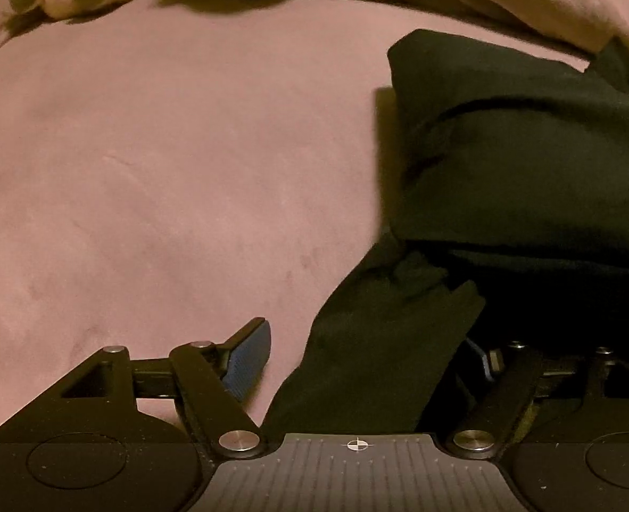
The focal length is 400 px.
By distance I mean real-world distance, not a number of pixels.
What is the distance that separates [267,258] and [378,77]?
8.12 inches

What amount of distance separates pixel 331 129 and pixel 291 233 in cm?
9.8

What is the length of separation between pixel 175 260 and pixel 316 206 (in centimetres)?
8.6

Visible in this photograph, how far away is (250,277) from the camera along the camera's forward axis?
0.662ft

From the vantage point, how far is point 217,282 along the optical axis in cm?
20.0

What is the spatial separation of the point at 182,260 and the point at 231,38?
0.979 feet

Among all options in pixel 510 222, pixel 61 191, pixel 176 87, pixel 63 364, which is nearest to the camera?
pixel 510 222

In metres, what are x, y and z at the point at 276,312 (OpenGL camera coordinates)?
(-0.018, -0.027, -0.189)

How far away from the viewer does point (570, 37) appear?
1.157ft

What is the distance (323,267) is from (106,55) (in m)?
0.402

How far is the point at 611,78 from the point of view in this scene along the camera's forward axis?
0.246 metres

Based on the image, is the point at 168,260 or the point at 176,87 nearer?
the point at 168,260

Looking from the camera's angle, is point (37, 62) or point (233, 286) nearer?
point (233, 286)

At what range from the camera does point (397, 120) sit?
27.9 centimetres

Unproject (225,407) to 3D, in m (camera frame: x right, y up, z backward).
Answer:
(-0.018, -0.031, -0.076)

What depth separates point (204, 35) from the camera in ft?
1.299

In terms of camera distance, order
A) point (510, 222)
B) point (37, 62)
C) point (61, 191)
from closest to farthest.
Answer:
point (510, 222) < point (61, 191) < point (37, 62)

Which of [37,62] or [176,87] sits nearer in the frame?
[176,87]

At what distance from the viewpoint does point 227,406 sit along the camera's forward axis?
0.076 metres

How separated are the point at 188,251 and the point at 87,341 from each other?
2.98 inches

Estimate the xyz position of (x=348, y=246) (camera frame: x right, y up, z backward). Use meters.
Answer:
(0.018, 0.005, -0.211)

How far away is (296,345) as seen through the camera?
179mm

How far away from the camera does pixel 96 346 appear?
0.585 ft
